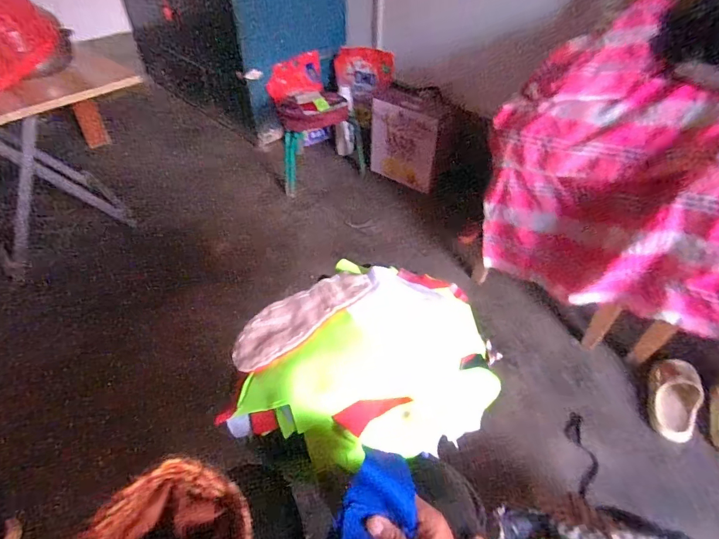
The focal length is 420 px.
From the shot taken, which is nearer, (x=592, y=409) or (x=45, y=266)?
(x=592, y=409)

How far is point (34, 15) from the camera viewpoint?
3.605 ft

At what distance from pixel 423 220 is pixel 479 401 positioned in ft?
3.43

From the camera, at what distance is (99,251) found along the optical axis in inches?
55.52

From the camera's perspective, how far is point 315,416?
50.8cm

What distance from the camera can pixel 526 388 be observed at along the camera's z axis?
1100mm

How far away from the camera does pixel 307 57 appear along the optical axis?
177.3 cm

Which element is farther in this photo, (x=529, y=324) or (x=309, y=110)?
(x=309, y=110)

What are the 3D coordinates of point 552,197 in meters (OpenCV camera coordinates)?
(0.439, -0.164, 0.976)

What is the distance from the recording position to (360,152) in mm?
1723

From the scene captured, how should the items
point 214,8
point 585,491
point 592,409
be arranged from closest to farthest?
point 585,491
point 592,409
point 214,8

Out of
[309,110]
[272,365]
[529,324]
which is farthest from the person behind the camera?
[309,110]

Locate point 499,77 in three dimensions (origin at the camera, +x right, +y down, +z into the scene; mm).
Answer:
(533, -737, 1627)

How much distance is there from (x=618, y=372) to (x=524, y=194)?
513 mm

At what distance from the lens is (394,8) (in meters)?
1.67

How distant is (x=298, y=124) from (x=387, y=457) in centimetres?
135.7

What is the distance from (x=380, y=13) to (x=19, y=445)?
1.96 m

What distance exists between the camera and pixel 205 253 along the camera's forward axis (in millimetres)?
1577

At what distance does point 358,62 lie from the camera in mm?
1771

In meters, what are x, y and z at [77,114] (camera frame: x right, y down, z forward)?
(-1.234, -0.677, 1.775)

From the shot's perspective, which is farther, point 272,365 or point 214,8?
point 214,8

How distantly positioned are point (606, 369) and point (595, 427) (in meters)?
0.16

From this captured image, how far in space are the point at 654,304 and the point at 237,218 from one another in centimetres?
132.5
